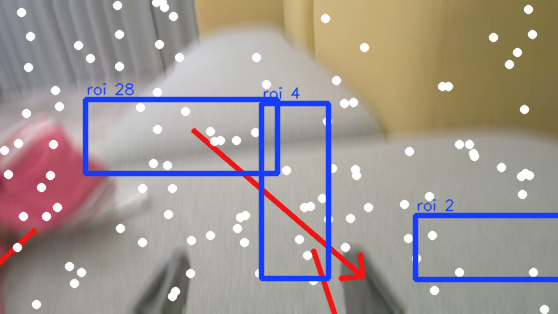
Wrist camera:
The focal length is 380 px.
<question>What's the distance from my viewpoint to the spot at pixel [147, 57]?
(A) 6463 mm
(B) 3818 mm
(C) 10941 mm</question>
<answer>B</answer>
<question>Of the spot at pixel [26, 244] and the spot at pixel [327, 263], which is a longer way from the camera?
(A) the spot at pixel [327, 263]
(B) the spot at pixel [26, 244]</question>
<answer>B</answer>
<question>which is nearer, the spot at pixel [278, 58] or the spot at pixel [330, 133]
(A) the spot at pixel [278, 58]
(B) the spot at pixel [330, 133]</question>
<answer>B</answer>
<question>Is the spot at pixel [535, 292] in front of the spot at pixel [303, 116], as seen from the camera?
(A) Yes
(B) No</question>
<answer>A</answer>
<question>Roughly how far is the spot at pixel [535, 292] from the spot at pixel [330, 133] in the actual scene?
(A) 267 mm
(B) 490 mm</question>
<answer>B</answer>
